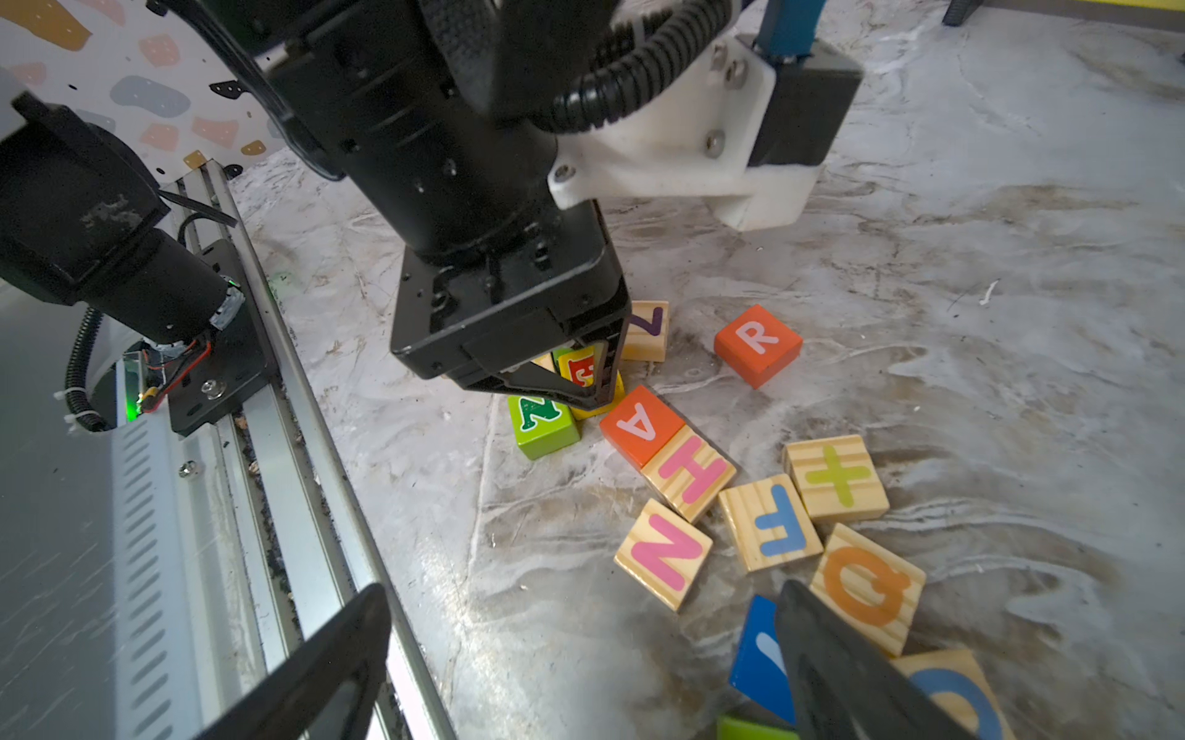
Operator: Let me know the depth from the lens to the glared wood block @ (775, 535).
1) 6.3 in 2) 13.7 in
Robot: 1)
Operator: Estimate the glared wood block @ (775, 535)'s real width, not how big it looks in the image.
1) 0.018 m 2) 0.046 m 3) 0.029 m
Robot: 3)
